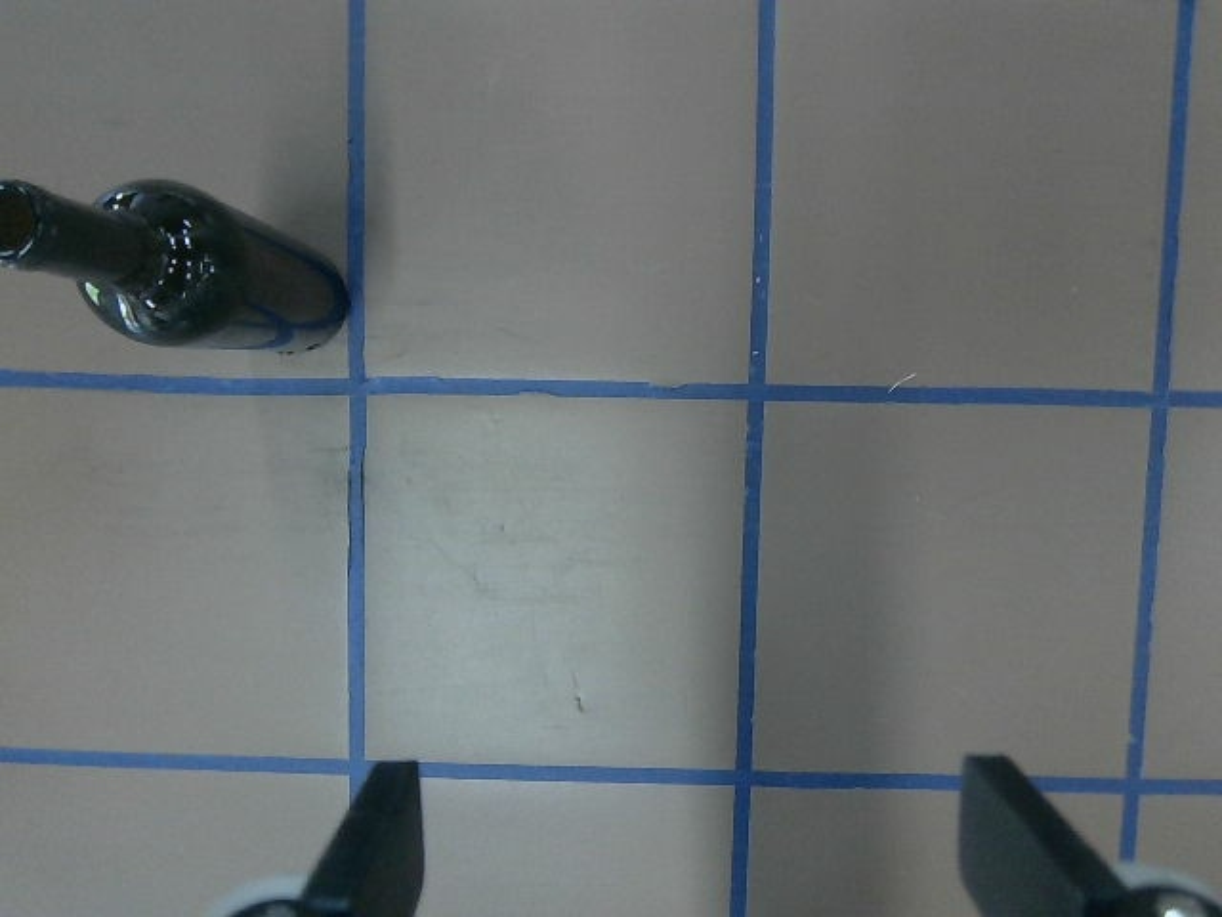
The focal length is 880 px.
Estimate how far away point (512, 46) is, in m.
0.516
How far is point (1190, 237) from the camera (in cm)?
51.8
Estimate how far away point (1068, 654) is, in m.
0.538
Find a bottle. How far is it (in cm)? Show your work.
Pixel: (176, 268)
Opposite edges: (167, 345), (177, 183)
Size in the image = √((177 − 167)² + (345 − 183)²) = 162 px
Physical size ≈ 6.8 cm
Depth = focal length × physical size ÷ size in the image = 880 × 6.8 ÷ 162 = 36.9 cm
